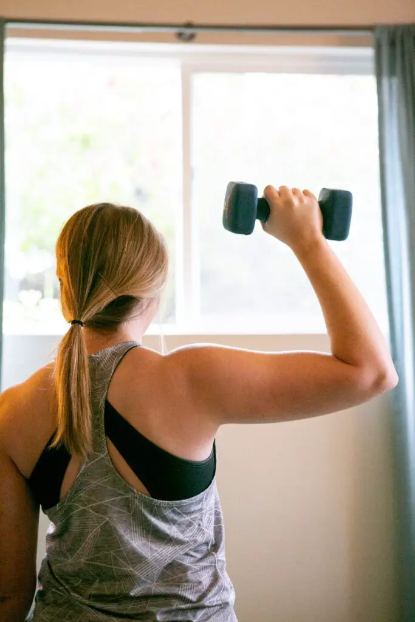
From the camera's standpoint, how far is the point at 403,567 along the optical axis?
215 cm

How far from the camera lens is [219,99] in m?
2.41

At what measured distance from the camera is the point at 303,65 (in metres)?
2.41

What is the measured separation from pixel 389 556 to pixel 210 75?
1.97 metres

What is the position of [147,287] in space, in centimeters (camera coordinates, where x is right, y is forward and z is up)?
(-10, 96, 4)

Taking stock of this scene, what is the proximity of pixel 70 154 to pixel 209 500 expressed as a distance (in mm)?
1807

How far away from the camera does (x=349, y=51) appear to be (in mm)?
2355

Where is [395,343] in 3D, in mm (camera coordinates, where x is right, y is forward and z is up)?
(674, 2152, -117)

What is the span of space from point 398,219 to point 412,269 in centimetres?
19

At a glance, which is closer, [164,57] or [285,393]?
[285,393]

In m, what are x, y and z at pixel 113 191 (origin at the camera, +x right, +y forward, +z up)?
(-0.37, 2.39, 0.48)

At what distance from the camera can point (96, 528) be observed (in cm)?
88

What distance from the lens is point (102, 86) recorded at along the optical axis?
2406mm

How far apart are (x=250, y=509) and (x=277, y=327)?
696 mm

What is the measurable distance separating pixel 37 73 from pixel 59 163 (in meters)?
0.38

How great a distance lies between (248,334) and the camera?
87.5 inches

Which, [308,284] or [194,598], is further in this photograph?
[308,284]

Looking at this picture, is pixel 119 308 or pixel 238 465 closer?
pixel 119 308

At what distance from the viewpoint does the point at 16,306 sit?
7.70 feet

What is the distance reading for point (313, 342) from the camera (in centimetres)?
228

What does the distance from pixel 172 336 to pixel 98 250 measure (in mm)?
1311
